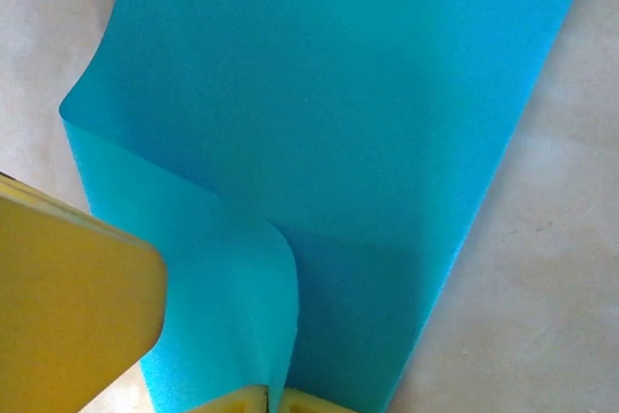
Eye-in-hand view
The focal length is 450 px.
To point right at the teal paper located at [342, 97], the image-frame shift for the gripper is up.
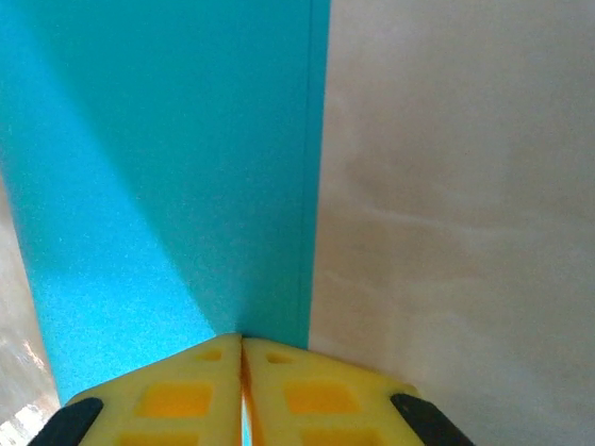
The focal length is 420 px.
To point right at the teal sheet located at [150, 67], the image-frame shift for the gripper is up.
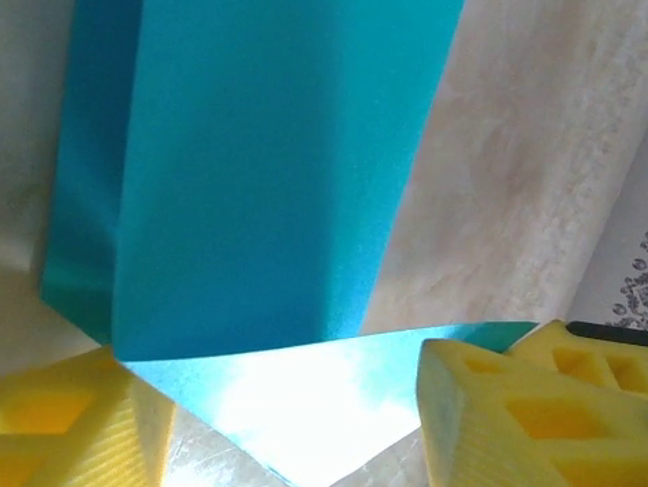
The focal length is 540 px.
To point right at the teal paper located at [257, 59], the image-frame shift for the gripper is up.
